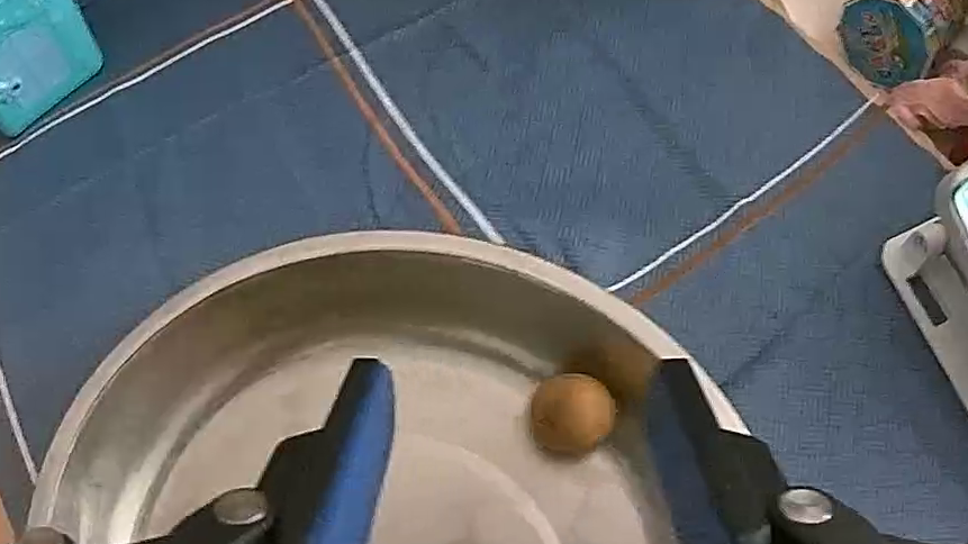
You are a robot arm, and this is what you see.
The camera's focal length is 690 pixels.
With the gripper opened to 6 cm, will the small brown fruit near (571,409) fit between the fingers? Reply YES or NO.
YES
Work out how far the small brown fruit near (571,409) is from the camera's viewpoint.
Maybe 7.9 in.
